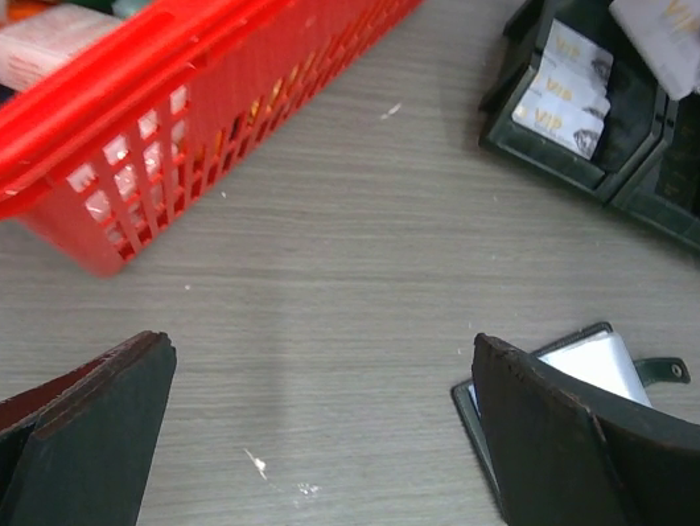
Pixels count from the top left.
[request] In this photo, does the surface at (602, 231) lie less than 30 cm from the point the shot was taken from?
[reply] No
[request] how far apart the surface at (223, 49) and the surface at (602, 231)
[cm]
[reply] Roughly 40.6 cm
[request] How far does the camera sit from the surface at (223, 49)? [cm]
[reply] Roughly 15.1 cm
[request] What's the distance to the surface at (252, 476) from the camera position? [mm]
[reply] Roughly 324 mm
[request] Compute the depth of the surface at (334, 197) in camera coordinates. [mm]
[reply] Roughly 396 mm
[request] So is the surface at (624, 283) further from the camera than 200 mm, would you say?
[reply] Yes
